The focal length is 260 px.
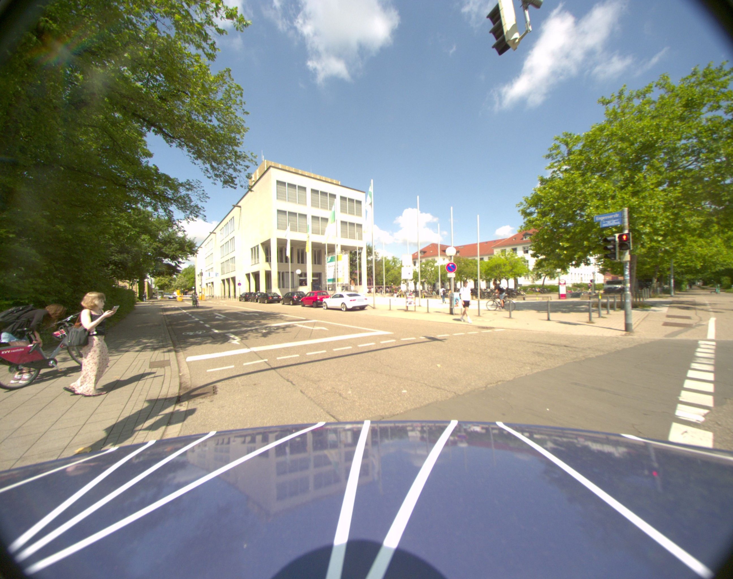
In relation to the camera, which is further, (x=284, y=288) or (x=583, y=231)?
(x=284, y=288)

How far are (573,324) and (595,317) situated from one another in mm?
2248

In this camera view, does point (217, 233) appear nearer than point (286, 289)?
No

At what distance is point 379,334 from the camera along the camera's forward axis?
9.39 meters

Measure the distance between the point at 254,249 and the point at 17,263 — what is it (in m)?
38.8

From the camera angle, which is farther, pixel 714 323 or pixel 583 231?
pixel 583 231

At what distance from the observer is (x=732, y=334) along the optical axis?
7568mm

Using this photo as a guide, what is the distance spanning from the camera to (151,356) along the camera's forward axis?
7.03 m

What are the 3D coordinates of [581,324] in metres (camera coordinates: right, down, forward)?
(8.11, 1.21, 9.79)

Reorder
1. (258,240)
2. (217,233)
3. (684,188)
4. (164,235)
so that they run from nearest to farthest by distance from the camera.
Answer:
(684,188), (258,240), (164,235), (217,233)

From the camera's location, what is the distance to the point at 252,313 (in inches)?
764

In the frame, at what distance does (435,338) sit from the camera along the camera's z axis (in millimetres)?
7914

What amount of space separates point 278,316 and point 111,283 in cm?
834

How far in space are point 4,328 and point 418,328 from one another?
10021mm

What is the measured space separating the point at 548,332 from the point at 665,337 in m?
2.78

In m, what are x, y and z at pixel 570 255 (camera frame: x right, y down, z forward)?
(10.47, -1.88, 13.31)

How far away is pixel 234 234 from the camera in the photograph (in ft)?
177

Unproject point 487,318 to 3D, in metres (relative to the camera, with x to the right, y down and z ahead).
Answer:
(5.80, 1.26, 12.52)

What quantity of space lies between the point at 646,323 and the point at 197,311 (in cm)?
2856

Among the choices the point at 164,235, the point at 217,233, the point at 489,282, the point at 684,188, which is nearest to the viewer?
the point at 684,188

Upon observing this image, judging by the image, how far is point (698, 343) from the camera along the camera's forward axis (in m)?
6.65

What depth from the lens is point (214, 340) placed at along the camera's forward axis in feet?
30.3

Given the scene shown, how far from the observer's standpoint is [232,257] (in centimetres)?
5564
